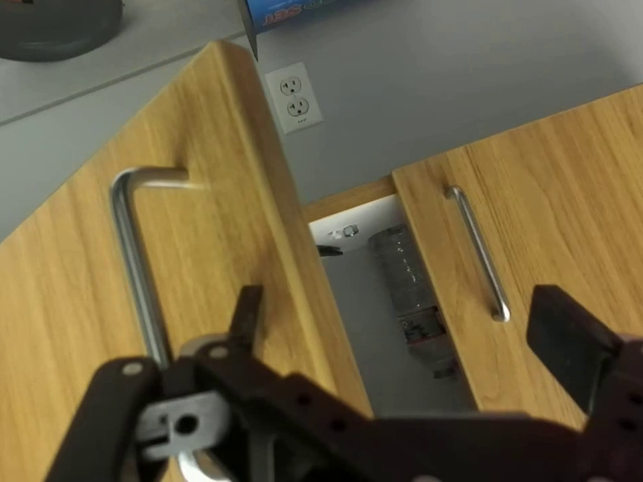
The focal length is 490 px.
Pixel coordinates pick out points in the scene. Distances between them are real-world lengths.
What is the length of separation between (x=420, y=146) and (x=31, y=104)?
689 mm

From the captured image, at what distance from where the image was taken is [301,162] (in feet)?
2.63

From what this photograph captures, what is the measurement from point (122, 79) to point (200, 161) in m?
0.80

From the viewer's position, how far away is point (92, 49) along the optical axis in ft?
2.78

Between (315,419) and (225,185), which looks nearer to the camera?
(315,419)

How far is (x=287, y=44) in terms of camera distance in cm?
82.8

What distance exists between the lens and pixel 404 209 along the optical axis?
412mm

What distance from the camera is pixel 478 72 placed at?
2.596 ft

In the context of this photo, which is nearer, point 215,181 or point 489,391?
point 215,181

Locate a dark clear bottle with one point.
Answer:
(416, 294)

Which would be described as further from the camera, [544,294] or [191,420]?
[544,294]

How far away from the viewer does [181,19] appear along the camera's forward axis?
33.59 inches

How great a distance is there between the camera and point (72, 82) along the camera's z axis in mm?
857

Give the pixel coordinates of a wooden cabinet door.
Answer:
(88,267)

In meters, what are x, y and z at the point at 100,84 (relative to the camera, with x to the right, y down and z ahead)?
(-0.390, -0.277, 0.851)

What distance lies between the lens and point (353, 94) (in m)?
0.81

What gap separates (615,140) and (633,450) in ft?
1.27

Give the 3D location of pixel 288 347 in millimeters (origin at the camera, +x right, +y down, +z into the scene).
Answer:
(-10, 32, 147)

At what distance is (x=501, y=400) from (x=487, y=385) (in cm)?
1.5
